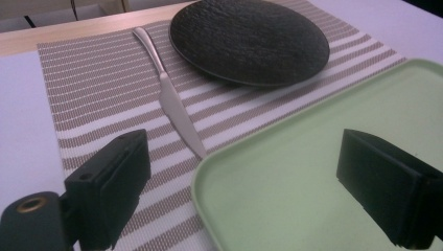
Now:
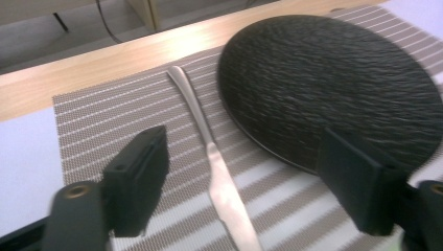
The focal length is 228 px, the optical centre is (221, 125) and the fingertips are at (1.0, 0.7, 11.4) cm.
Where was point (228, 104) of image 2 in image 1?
[176, 46]
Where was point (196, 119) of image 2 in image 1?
[153, 59]
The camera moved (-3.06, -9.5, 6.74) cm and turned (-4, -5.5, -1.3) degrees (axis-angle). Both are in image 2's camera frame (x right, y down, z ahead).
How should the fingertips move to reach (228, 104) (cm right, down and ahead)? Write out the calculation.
Same point in image 1: (176, 46)
Lens distortion: small
With the camera's turn undone = (176, 46) rotated by (4, 5.5, 1.3) degrees = (199, 28)
Shift in y = 28 - 104 = -76 px
Pixels from centre = 28 - 125 = -97 px
Depth = (focal length * move down - pixels from centre * move ahead) / shift = (228 * (-9.5) - (-97) * 6.74) / (-76) = (-2166 - (-653.78)) / (-76) = -1512.22 / (-76) = 19.9 cm
Right of the camera = (x - centre x) * depth / focal length = (228 - 221) * 19.9 / 228 = 0.6 cm
Down from the camera = (y - centre y) * depth / focal length = (104 - 125) * 19.9 / 228 = -1.8 cm
From the fingertips = (right, down, depth) - fingertips = (0.6, -1.8, 19.9) - (1.0, 0.7, 11.4) = (-0.4, -2.5, 8.5) cm
Would closing now pinch that exact spot? no
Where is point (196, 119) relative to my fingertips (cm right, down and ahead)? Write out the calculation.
Same point in image 1: (153, 59)
Lens distortion: small
With the camera's turn undone = (153, 59) rotated by (4, 5.5, 1.3) degrees = (177, 42)
Shift in y = 42 - 119 = -77 px
Pixels from centre = 42 - 125 = -83 px
Depth = (focal length * move down - pixels from centre * move ahead) / shift = (228 * (-9.5) - (-83) * 6.74) / (-77) = (-2166 - (-559.42)) / (-77) = -1606.58 / (-77) = 20.9 cm
Right of the camera = (x - centre x) * depth / focal length = (196 - 221) * 20.9 / 228 = -2.3 cm
Down from the camera = (y - centre y) * depth / focal length = (119 - 125) * 20.9 / 228 = -0.5 cm
From the fingertips = (right, down, depth) - fingertips = (-2.3, -0.5, 20.9) - (1.0, 0.7, 11.4) = (-3.3, -1.2, 9.5) cm
Would closing now pinch that exact spot? no
